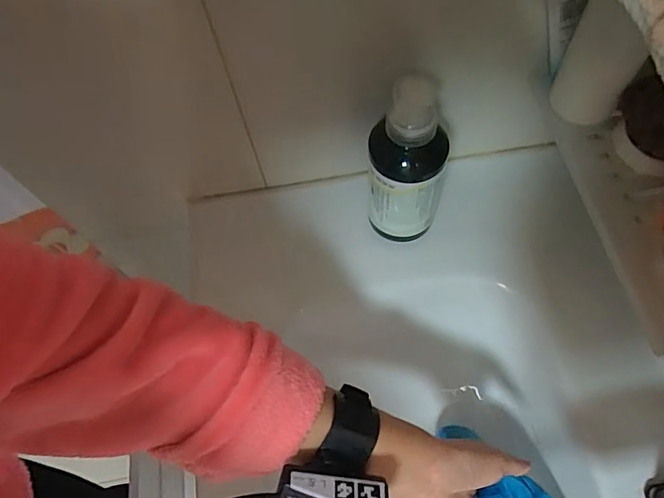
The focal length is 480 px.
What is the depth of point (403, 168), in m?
0.416
